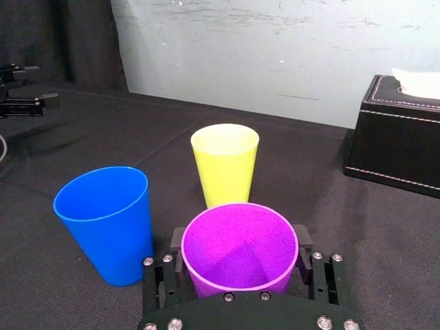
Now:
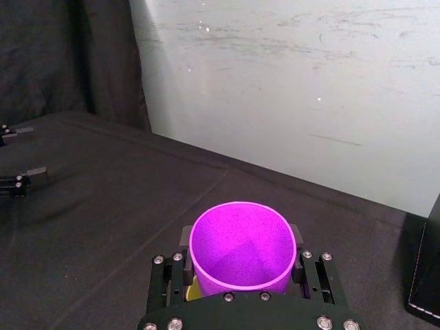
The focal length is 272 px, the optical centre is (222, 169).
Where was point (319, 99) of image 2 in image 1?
[281, 61]
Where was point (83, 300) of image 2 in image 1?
hidden
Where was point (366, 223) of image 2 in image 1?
[319, 135]
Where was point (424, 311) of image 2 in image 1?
[354, 169]
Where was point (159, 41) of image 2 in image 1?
[134, 17]
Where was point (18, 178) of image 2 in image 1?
[36, 99]
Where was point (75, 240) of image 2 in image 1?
[84, 159]
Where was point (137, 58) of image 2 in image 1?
[114, 31]
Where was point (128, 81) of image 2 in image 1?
[107, 53]
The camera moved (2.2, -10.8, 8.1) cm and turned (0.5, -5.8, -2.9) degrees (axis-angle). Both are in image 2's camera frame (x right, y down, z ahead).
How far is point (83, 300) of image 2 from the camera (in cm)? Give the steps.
In image 1: hidden, so can't triangulate
Depth ≈ 26.3 cm
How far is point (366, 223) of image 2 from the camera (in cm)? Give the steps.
In image 1: (319, 135)
Lens distortion: small
Corrected for the turn = (319, 135) rotated by (-0.5, 5.8, 2.9) degrees = (353, 142)
Parallax in y = 142 - 223 = -81 px
Pixels from centre = 142 - 169 = -27 px
Depth = (focal length * move down - pixels from centre * move ahead) / parallax = (272 * (-10.8) - (-27) * 8.1) / (-81) = (-2937.6 - (-218.7)) / (-81) = -2718.9 / (-81) = 33.6 cm
